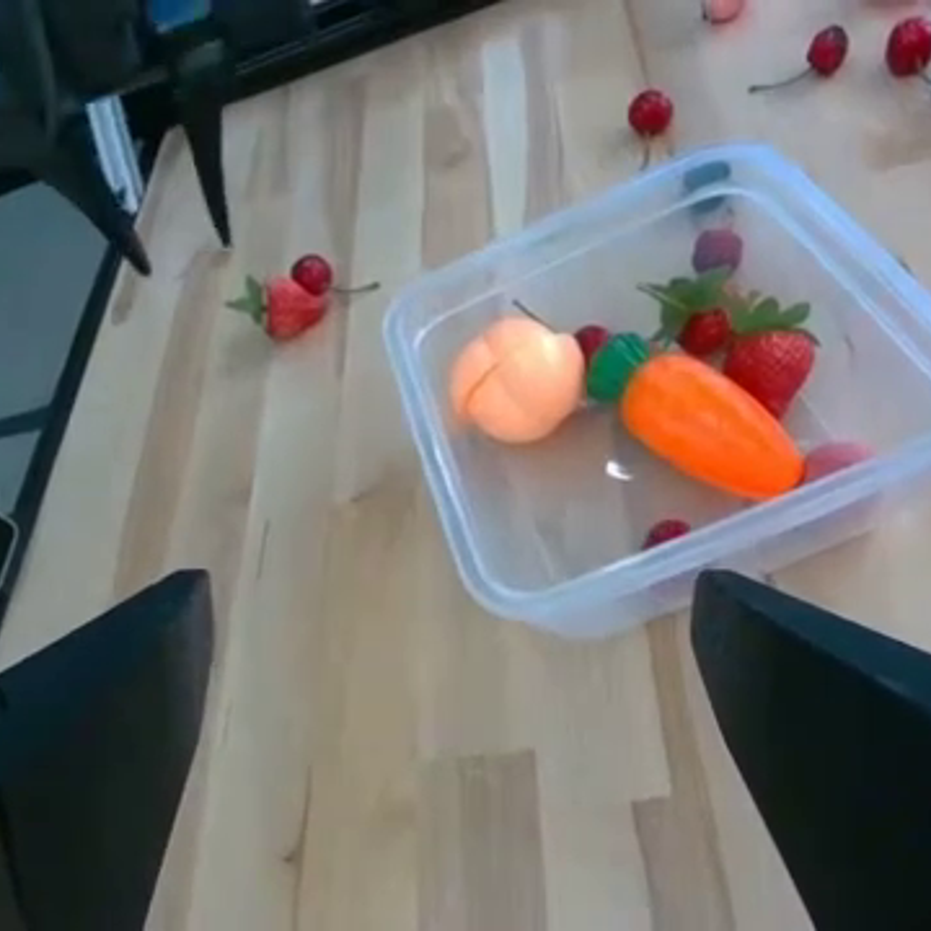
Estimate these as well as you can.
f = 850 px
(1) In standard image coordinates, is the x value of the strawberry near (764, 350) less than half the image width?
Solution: No.
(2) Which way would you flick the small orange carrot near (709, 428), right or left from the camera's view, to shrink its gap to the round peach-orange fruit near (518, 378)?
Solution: Left.
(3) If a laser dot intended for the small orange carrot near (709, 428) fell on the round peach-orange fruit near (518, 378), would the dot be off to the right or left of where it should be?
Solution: Left.
